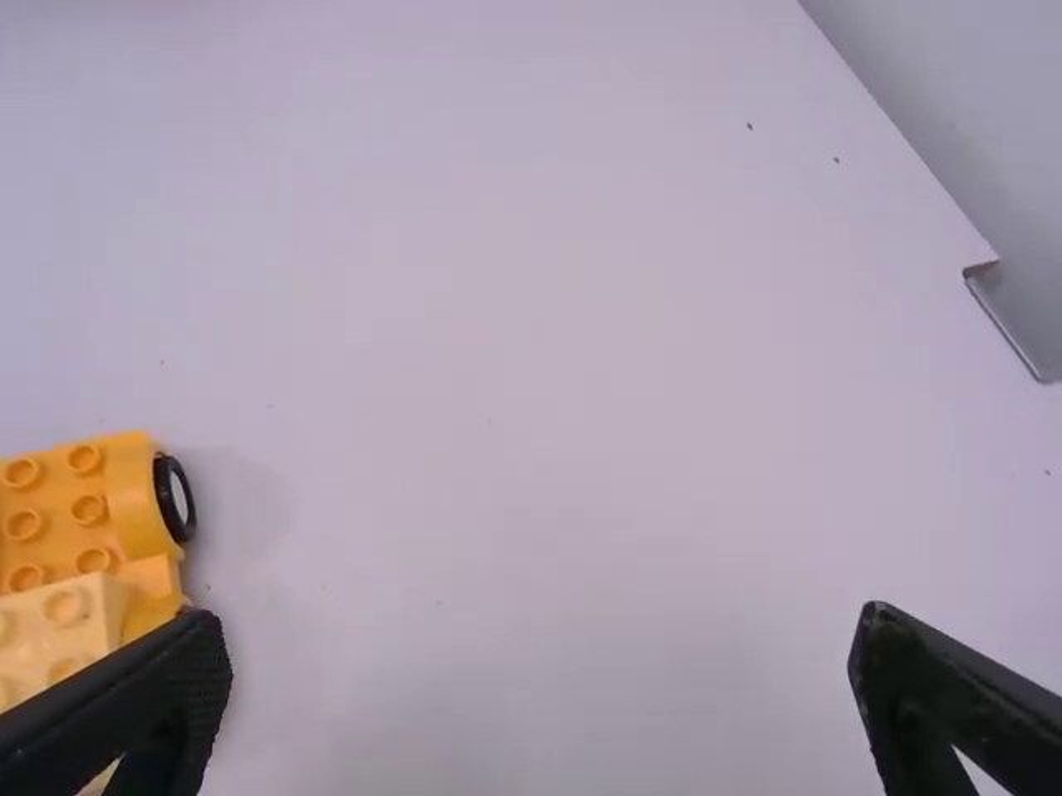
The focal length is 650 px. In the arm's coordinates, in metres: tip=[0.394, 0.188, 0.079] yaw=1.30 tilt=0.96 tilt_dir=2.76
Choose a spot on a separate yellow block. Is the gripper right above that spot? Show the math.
Separate yellow block: at (60, 626)
Spot straight below the gripper: (478, 701)
Offset right in the picture: about -0.102 m
Offset up in the picture: about 0.012 m
Picture right, in the arm's axes = (cos(yaw), sin(yaw)) = (cos(1.30), sin(1.30)) = (0.267, 0.964)
Picture up, in the arm's axes = (-sin(yaw), cos(yaw)) = (-0.964, 0.267)
Move = offset right * picture right + offset up * picture up = -0.102 * (0.267, 0.964) + 0.012 * (-0.964, 0.267) = (-0.039, -0.095) m
Target = tip + move = (0.394, 0.188) + (-0.039, -0.095) = (0.355, 0.093) m
Length of the move = sqrt((-0.039)^2 + (-0.095)^2) = 0.103 m
Lined up (within 0.02 m)? 0.103 >= 0.02, so no
